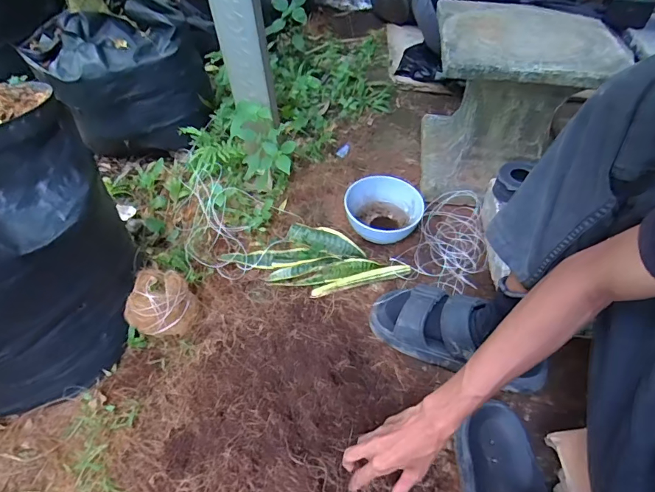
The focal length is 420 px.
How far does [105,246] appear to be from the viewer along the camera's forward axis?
2.017ft

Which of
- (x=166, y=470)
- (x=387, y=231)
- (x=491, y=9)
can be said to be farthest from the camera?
(x=491, y=9)

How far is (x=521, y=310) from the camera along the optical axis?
0.423 m

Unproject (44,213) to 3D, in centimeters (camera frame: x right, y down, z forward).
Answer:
(-33.2, -3.8, 53.1)

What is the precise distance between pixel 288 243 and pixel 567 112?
85.8 cm

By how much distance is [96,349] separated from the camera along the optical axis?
25.19 inches

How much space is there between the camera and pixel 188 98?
97.2 cm

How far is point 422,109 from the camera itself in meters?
1.153

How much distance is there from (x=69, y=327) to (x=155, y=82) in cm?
55.4

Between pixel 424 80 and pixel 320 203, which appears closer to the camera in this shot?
pixel 320 203

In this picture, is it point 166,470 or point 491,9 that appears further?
point 491,9

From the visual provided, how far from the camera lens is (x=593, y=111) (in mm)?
370

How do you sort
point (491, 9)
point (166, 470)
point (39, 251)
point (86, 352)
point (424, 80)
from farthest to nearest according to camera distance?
point (424, 80) > point (491, 9) > point (86, 352) > point (166, 470) > point (39, 251)

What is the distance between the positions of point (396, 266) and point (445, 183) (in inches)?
8.95

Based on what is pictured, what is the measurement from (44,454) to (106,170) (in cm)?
62.2

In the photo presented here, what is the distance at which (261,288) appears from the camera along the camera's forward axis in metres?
0.749

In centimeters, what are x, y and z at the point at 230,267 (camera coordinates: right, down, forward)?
(-17.1, 3.8, 77.2)

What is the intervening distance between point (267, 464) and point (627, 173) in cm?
48.0

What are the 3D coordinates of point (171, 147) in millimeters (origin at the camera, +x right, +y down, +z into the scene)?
(-351, -223, 998)

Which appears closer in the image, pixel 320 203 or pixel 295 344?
pixel 295 344

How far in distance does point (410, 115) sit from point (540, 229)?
748mm

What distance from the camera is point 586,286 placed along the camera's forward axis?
1.232 ft

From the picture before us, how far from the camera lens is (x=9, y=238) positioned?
1.630 feet
